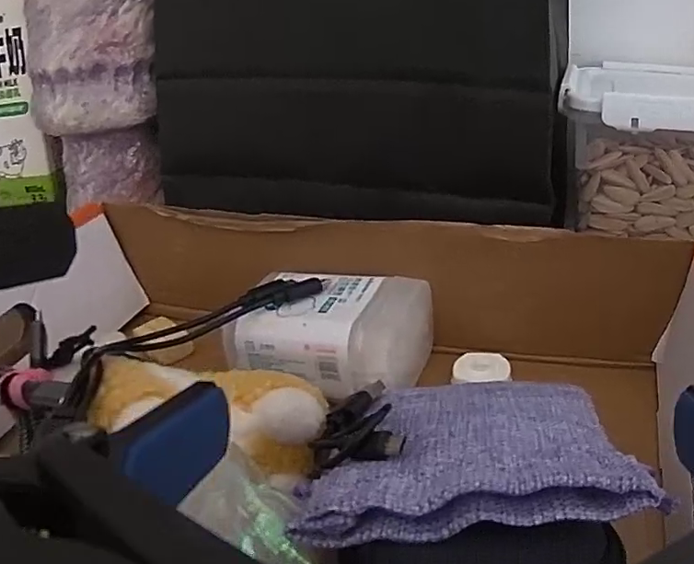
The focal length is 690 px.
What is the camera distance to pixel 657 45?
394 millimetres

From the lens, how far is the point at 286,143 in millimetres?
403

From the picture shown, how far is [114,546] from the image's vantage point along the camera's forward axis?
0.07 metres

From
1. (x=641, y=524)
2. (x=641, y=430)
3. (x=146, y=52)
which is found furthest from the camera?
(x=146, y=52)

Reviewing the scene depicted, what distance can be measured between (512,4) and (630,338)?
0.571 feet

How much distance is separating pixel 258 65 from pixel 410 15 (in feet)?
0.33

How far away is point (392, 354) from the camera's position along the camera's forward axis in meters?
0.29

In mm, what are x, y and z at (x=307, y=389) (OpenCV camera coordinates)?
(-14, 38, 239)

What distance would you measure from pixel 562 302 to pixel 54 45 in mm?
363

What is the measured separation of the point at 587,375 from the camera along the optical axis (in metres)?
0.31

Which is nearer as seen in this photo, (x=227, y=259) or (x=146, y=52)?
(x=227, y=259)

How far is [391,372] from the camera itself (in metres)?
0.28

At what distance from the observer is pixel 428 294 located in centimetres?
32.0

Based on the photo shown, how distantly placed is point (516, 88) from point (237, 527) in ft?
0.84

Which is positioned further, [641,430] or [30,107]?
[30,107]

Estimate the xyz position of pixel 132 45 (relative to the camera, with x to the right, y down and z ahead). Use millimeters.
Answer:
(-150, -155, 430)

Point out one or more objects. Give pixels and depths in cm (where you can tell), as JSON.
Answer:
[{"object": "seed container", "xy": [655, 153], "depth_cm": 32.1}, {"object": "white cap", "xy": [482, 371]}, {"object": "purple cloth", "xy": [480, 452], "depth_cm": 17.1}, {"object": "open cardboard box", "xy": [416, 263], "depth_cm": 32.4}, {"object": "yellow plush toy", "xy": [232, 397]}, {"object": "pink tie", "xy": [20, 383]}]

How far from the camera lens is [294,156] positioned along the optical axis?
0.41 m
